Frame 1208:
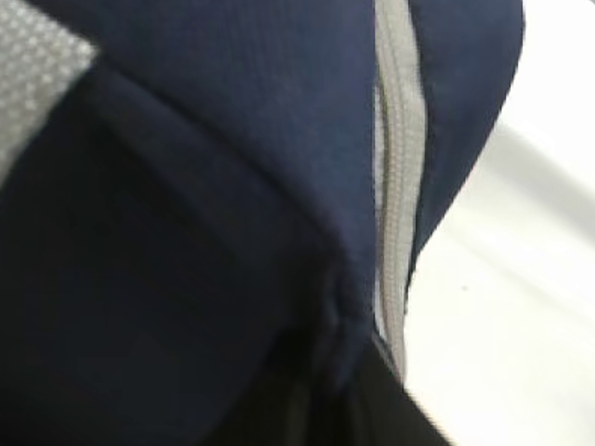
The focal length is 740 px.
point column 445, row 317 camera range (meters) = 0.409
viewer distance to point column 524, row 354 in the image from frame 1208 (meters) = 0.418
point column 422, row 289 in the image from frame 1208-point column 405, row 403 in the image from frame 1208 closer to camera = point column 405, row 403 in the image from frame 1208
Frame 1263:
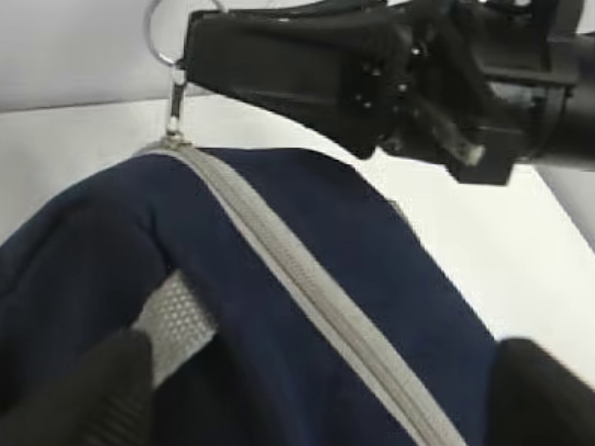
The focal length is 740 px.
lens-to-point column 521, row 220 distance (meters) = 0.753
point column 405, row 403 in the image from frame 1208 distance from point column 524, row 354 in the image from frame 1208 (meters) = 0.347
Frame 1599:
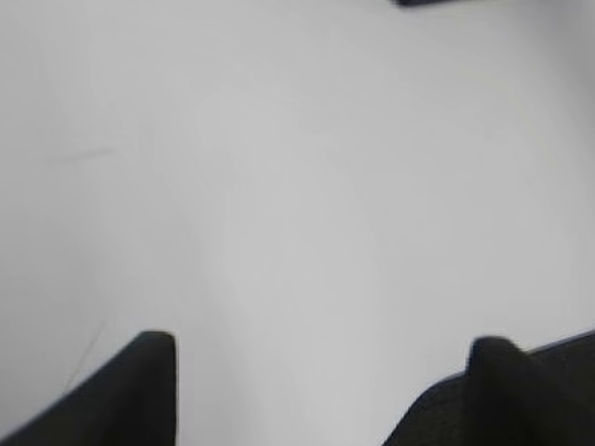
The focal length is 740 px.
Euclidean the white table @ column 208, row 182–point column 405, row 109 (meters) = 0.116
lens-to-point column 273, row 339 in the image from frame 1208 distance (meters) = 0.118
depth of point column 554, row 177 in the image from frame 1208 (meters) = 0.529
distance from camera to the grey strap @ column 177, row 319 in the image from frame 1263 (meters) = 0.181
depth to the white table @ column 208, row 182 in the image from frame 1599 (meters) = 0.380
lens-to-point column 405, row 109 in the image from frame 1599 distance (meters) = 0.406
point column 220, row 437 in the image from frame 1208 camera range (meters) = 0.085
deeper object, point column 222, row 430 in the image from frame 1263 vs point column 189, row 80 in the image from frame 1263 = point column 189, row 80 in the image from frame 1263
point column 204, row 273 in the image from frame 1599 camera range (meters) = 0.359
